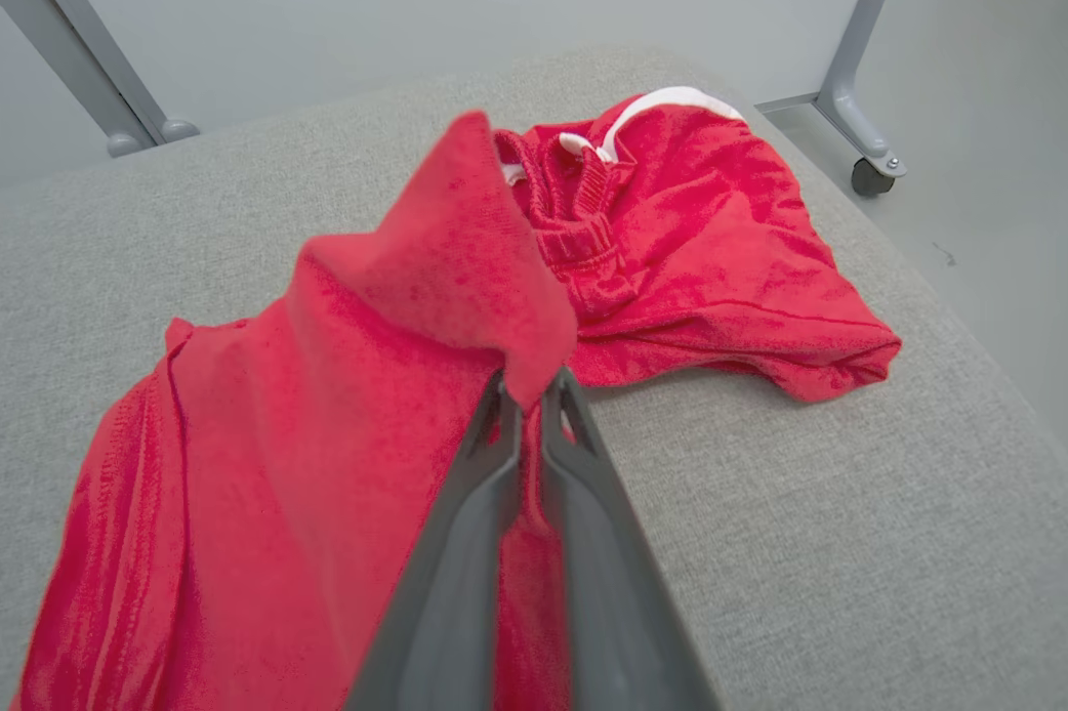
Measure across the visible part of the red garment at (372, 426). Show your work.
True size ≈ 36.6 cm
Edges: (35, 629), (791, 176)
Size in pixels = √((791 − 35)² + (629 − 176)²) = 881 px
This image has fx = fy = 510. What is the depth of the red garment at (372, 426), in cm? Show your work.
Distance = focal length × true size ÷ size in pixels = 510 × 36.6 ÷ 881 = 21.2 cm
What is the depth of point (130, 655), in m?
0.151
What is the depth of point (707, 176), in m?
0.264
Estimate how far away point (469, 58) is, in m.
0.633
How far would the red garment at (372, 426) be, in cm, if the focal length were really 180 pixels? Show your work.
Distance = focal length × true size ÷ size in pixels = 180 × 36.6 ÷ 881 = 7.5 cm
